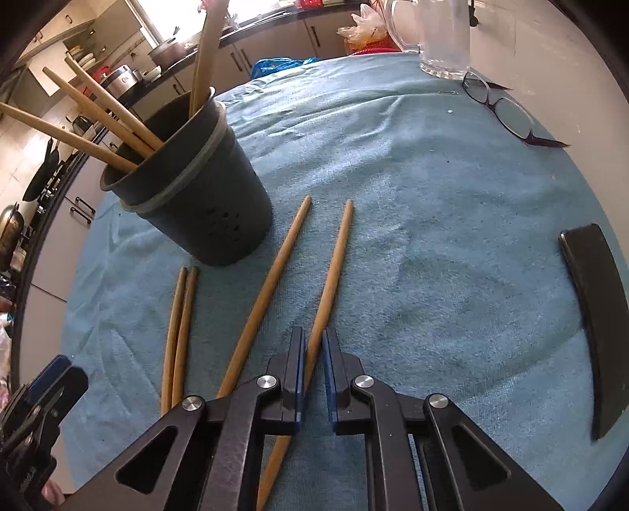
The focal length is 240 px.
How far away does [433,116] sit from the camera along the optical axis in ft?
0.589

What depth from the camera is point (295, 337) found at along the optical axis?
11.1 centimetres

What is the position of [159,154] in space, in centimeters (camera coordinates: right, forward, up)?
(-6.3, 7.8, 4.9)

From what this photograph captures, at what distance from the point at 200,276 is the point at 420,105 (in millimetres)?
267

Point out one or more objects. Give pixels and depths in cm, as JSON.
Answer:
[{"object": "blue towel", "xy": [432, 188], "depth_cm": 14.8}, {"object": "dark holder", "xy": [204, 199], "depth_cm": 11.2}]

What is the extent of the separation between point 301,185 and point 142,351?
0.615 ft

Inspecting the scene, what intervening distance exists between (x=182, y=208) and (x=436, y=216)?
0.151 metres

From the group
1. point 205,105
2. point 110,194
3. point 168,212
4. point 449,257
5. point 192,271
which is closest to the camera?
point 205,105

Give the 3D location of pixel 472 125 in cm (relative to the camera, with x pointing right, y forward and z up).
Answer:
(16.0, 16.4, 14.4)

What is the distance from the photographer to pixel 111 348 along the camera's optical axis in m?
0.167

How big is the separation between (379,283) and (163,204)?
0.402ft

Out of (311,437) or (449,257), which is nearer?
(311,437)

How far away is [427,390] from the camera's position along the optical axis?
10.2cm

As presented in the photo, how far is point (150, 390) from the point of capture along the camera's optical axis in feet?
0.458

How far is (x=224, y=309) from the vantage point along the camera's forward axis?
0.151 meters

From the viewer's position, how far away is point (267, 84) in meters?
0.300

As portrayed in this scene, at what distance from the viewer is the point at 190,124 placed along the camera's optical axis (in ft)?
0.263

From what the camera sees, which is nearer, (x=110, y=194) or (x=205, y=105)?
(x=205, y=105)
